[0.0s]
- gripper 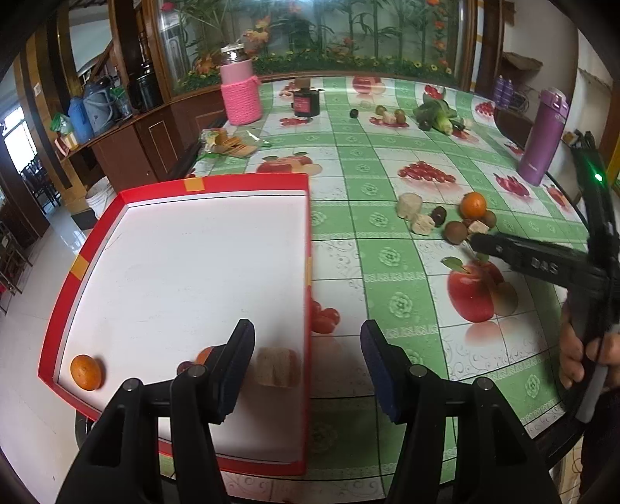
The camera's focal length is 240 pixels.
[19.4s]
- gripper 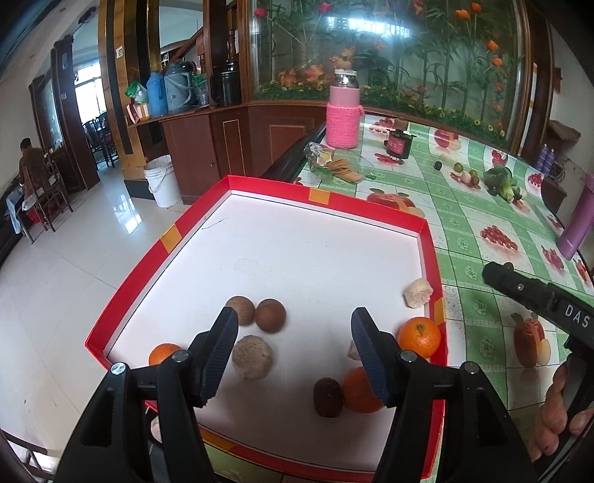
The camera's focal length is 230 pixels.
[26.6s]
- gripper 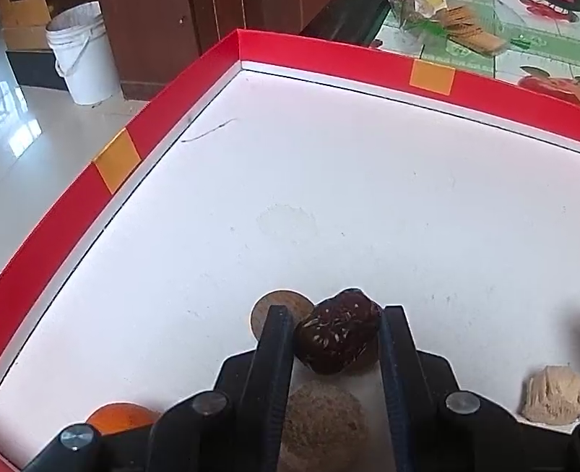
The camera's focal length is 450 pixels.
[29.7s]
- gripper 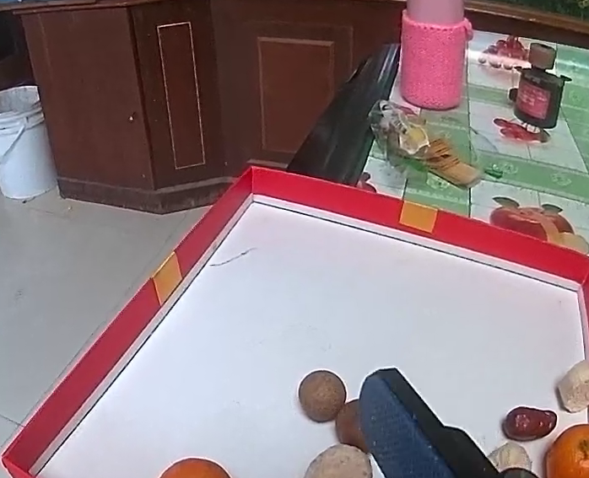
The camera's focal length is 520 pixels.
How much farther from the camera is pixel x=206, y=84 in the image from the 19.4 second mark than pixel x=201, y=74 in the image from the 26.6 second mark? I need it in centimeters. 86 cm.
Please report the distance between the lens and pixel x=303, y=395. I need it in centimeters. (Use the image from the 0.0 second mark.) Around 14 cm.
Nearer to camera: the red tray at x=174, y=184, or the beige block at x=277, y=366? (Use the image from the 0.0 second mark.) The beige block.
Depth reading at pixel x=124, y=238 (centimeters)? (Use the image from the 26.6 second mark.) Around 19 cm.
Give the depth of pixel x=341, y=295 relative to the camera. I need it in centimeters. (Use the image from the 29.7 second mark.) Around 31 cm.
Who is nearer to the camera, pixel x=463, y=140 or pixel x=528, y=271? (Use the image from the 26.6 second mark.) Pixel x=528, y=271.
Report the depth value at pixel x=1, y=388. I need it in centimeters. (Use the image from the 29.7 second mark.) Around 108 cm.
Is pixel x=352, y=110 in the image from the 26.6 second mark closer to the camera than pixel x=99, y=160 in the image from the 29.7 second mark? Yes.
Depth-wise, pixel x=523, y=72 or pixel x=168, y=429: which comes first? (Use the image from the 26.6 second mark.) Pixel x=168, y=429.
